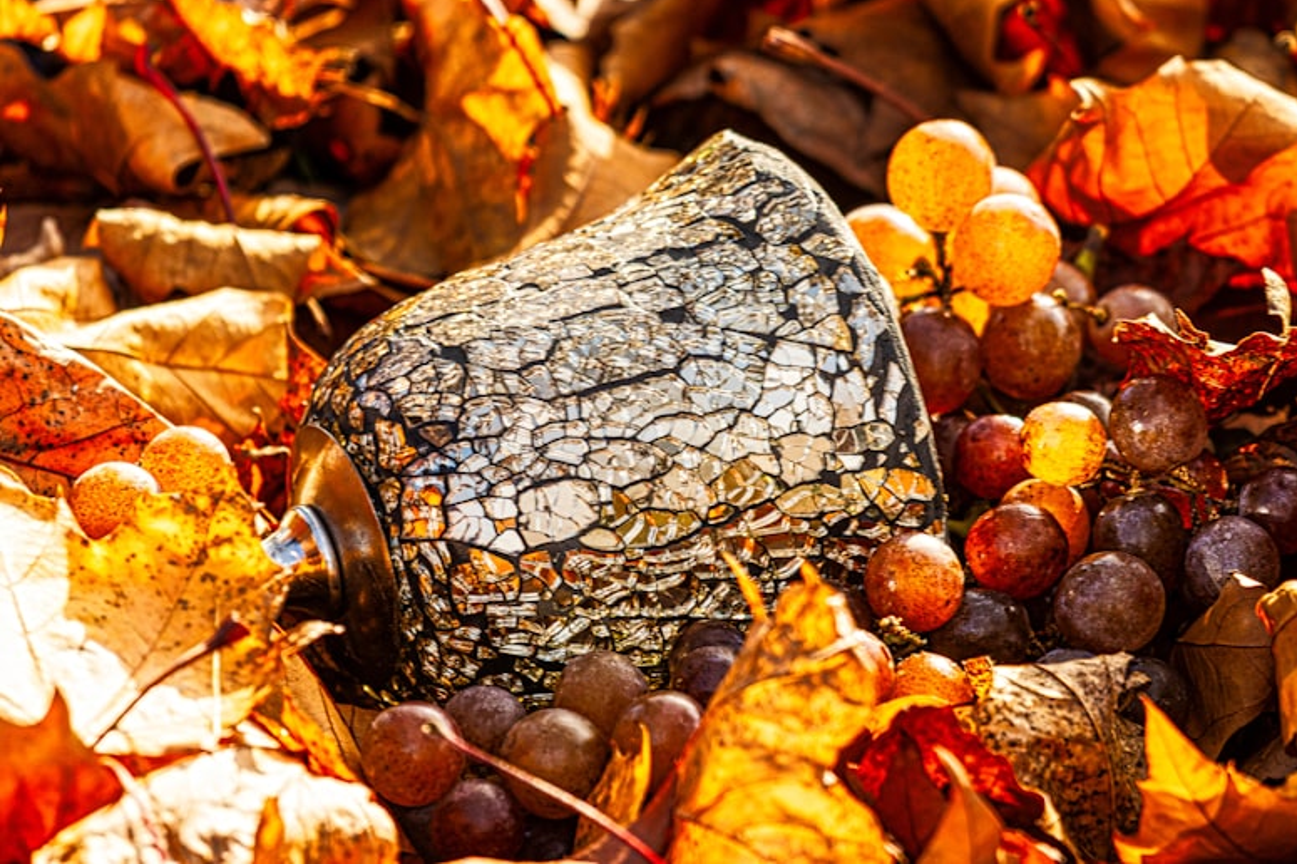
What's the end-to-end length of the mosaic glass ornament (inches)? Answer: 4.7
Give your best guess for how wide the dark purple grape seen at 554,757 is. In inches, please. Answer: 0.7
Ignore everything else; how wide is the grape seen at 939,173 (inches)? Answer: 0.8
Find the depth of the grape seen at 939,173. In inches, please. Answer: 21.0
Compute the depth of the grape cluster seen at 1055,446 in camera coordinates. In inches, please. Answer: 19.2
